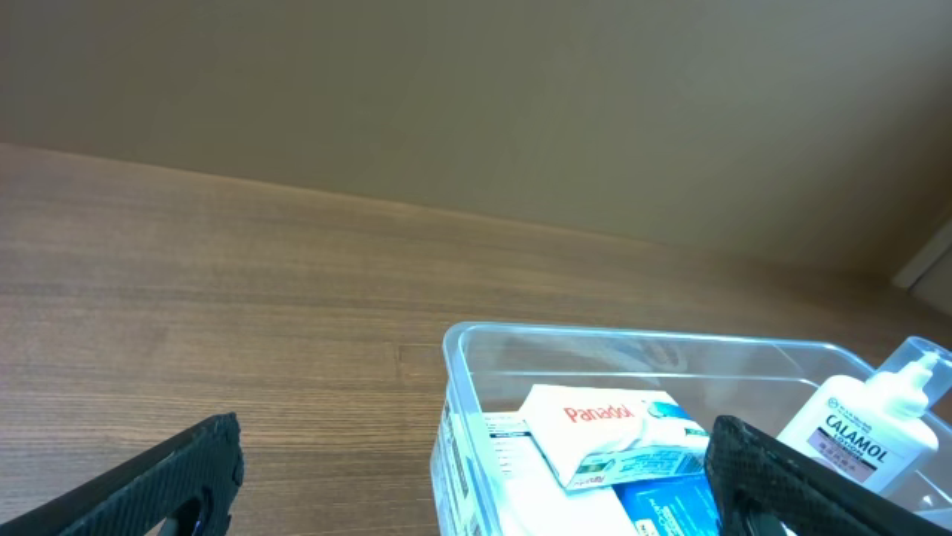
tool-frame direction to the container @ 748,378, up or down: down
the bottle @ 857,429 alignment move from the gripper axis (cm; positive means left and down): (-23.1, 14.2)
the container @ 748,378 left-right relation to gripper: right
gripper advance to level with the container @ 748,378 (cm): 21.5
